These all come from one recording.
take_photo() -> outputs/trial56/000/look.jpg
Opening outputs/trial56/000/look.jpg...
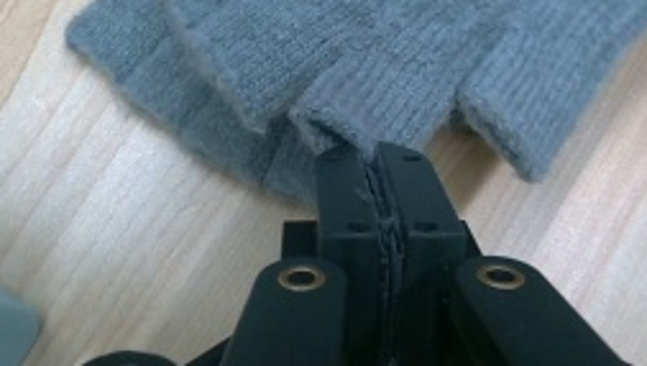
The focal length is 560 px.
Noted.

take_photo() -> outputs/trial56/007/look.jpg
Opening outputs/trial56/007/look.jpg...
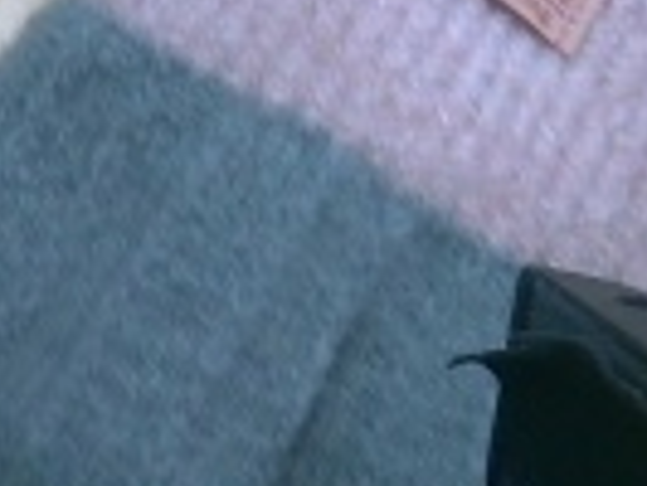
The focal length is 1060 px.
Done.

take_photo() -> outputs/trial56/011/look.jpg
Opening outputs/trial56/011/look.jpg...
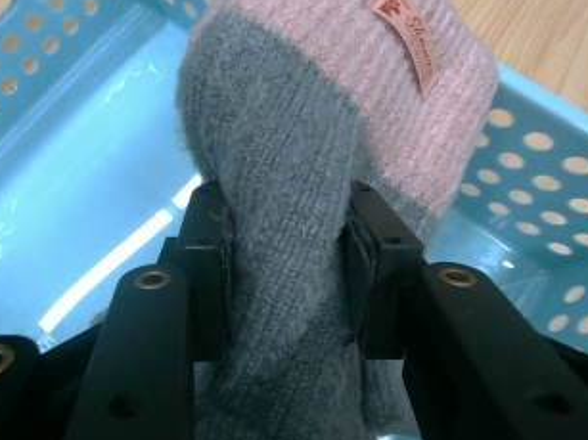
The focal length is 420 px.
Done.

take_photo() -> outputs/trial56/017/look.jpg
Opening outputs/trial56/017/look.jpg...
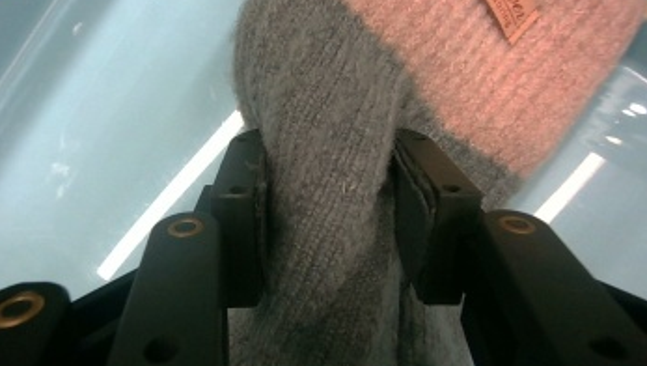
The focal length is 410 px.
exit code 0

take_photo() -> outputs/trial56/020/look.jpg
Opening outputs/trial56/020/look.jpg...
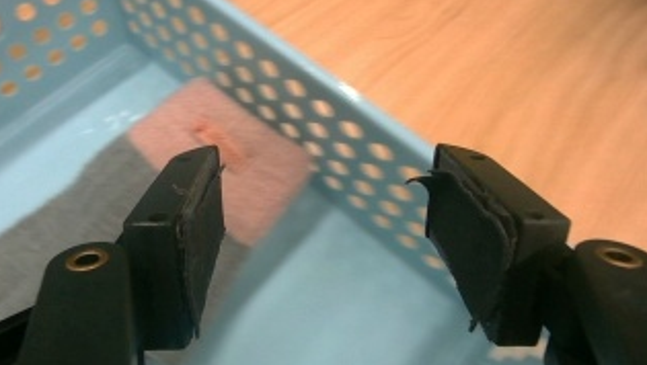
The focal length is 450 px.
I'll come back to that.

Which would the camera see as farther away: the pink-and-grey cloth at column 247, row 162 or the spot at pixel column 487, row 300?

the pink-and-grey cloth at column 247, row 162

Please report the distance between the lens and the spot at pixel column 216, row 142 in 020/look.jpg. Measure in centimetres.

about 20.4 centimeters

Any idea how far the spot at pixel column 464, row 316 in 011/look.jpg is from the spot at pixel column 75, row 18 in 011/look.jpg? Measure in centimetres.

about 23.0 centimeters

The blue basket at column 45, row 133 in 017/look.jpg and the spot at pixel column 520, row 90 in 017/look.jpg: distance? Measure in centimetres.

about 15.7 centimeters

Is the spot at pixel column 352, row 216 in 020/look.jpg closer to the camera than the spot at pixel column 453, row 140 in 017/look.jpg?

no

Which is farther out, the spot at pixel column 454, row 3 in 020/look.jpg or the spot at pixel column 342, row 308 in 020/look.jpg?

the spot at pixel column 454, row 3 in 020/look.jpg

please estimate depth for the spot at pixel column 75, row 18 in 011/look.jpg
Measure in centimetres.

about 20.5 centimeters

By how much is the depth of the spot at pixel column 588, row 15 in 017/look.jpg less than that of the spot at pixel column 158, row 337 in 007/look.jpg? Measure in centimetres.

2.5 centimeters

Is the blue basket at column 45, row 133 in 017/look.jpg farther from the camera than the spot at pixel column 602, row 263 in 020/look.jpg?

yes

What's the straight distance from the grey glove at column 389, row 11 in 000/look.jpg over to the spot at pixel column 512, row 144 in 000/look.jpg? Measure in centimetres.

about 4.5 centimeters

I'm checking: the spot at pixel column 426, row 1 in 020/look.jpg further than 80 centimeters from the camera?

no

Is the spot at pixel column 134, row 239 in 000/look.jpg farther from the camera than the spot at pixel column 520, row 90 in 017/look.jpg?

yes

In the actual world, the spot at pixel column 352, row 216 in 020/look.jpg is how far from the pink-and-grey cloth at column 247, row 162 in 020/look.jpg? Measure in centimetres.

about 6.3 centimeters

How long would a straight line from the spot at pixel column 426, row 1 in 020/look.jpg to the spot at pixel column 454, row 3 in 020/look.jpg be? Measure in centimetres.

about 2.0 centimeters

